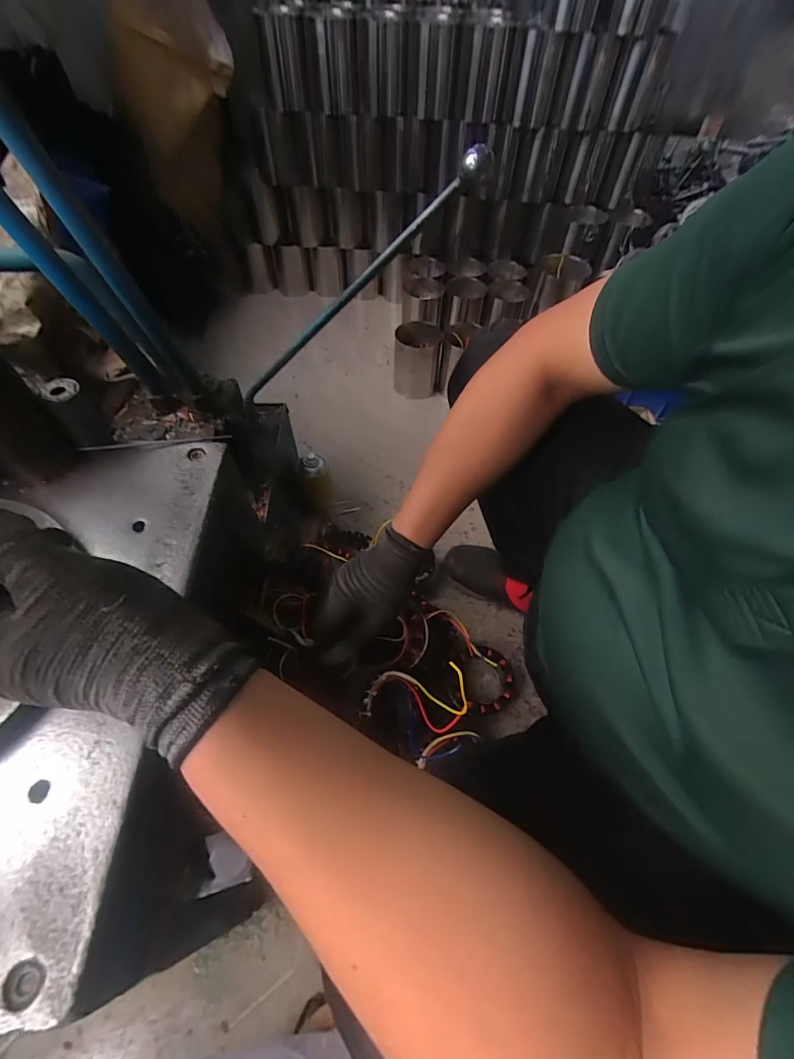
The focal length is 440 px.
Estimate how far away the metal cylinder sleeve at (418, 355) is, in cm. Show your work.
Endpoints: (420, 321), (413, 399)
Real size ~ 21.1 cm
Size in the image = sqrt((420 - 413)**2 + (399 - 321)**2) = 78 px
Depth = focal length * real size / size in the image = 440 * 21.1 / 78 = 119.0 cm
